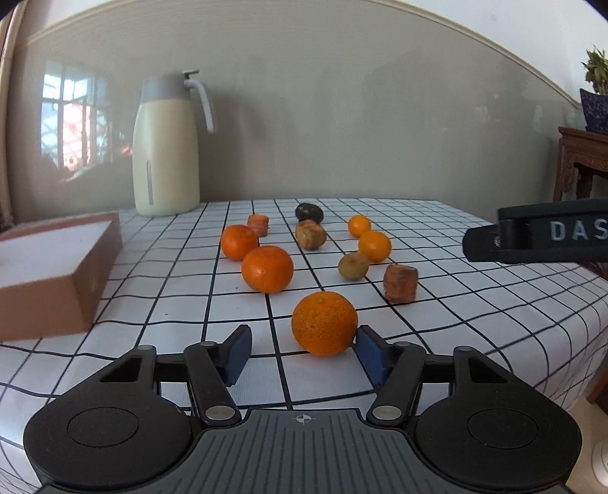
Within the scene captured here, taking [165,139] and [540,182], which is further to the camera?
[540,182]

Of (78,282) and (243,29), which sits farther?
(243,29)

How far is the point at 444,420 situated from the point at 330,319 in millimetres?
96

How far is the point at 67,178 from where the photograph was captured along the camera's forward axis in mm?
506

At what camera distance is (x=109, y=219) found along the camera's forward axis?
31.4cm

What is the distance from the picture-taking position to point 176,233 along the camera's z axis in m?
0.382

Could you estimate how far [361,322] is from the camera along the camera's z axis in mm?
200

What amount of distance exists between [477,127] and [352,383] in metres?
0.865

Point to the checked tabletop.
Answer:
(475,304)

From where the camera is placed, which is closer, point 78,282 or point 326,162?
point 78,282

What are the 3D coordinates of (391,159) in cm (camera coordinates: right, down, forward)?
(21.9, -26.2, 66.5)

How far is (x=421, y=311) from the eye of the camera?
213mm

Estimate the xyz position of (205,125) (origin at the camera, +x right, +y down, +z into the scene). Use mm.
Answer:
(-221, -303, 553)

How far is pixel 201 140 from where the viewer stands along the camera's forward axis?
0.562 m

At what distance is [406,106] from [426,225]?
14.79 inches

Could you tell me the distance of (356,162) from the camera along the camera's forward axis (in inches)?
25.73

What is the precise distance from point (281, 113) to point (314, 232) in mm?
401

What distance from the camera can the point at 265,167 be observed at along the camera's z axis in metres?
0.615
